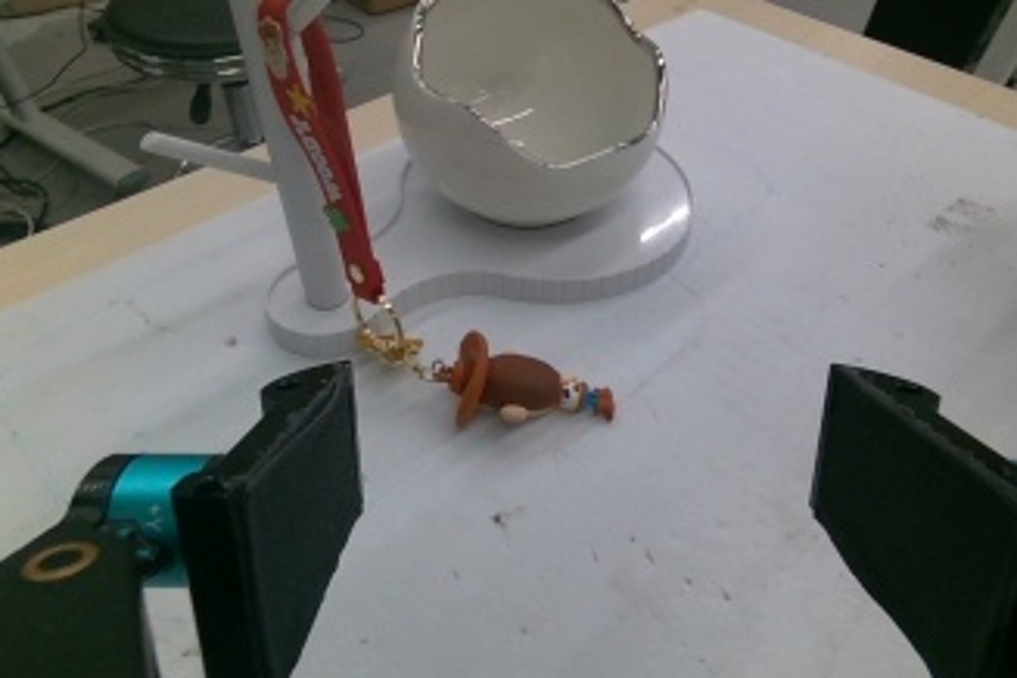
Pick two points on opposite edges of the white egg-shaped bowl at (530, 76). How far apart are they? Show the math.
Physical size ≈ 12.7 cm
Edges: (396, 113), (660, 113)
Size in pixels = 660 − 396 = 264 px
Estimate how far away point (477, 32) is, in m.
0.36
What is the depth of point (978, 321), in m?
0.35
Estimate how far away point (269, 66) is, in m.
0.22
